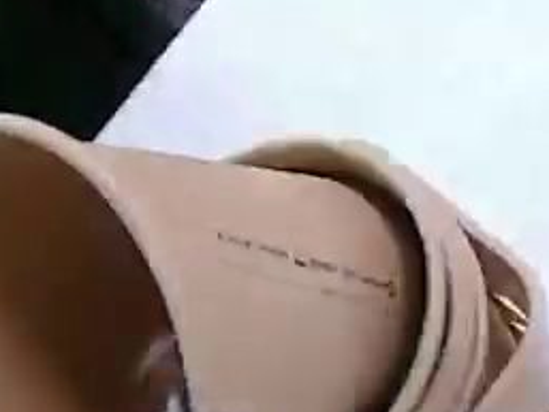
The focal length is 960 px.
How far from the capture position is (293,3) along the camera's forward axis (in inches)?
17.09

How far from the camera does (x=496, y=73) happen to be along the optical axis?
0.376m

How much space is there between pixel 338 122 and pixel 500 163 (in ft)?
0.235

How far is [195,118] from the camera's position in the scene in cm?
43.0

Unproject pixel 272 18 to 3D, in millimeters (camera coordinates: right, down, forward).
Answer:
(-1, -83, 436)

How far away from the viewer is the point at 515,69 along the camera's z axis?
0.373 metres

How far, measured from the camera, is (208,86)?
0.435 m

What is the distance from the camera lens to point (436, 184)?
36.9 cm

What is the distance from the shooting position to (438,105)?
0.381 m

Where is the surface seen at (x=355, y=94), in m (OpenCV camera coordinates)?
(0.033, -0.045, 0.400)

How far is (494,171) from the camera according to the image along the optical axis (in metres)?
0.359

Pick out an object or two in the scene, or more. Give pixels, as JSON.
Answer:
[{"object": "paper cup", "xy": [41, 289]}, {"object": "basket", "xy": [507, 395]}]
